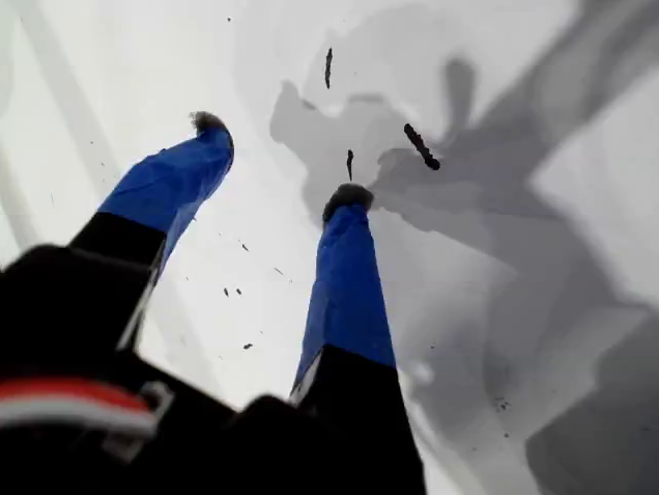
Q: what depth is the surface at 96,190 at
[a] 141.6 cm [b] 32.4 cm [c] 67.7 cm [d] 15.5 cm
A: b
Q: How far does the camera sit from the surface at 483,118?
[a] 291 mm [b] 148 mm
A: b
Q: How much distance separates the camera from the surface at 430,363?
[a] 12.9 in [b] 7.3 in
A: b
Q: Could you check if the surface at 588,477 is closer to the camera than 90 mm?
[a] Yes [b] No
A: b
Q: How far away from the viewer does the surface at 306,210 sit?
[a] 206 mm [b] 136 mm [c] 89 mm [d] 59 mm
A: a
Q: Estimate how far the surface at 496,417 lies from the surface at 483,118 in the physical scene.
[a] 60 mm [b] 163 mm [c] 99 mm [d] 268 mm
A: c
